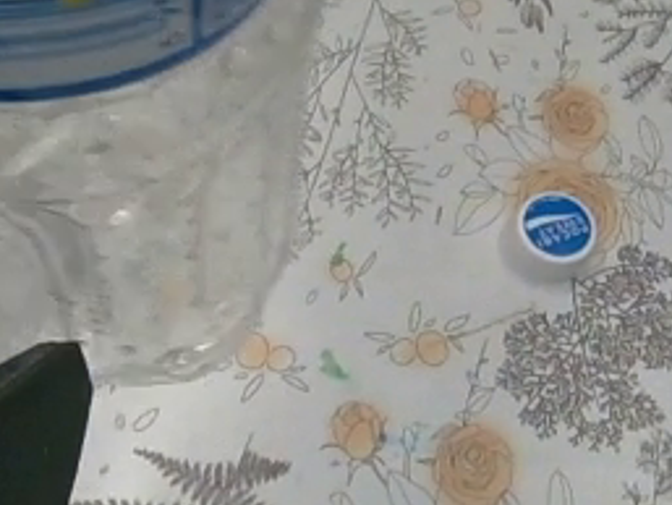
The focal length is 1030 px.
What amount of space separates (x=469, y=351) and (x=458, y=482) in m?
0.05

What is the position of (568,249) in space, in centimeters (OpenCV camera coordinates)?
(8.2, -0.1, 35.7)

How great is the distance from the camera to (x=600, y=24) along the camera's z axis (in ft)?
1.38

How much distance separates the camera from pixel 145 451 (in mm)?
331

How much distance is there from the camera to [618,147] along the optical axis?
394mm

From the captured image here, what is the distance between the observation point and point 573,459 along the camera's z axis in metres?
0.34

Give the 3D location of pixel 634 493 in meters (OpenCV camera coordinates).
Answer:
(0.098, 0.079, 0.333)

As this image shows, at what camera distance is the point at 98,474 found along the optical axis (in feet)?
1.07

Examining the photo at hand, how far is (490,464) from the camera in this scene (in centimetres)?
33.5

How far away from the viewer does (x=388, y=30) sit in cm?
41.2

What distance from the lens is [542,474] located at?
0.33 meters

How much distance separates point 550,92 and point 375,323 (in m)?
0.12

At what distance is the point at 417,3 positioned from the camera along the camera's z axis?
0.42m

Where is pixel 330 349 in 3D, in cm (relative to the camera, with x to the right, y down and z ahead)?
(-0.2, 3.3, 35.0)

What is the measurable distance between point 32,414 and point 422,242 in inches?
9.90

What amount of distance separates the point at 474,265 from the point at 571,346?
0.146 ft
